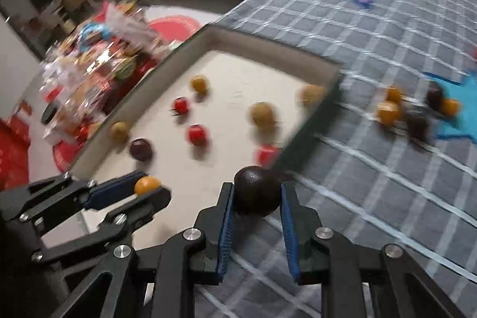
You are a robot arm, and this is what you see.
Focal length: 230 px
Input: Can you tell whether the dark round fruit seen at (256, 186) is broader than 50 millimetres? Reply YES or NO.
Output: NO
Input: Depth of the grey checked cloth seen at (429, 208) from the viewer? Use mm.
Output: 142 millimetres
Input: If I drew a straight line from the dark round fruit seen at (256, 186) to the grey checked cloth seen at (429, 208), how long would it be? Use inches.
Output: 5.8 inches
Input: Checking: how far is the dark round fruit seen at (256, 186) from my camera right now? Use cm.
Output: 10.9 centimetres
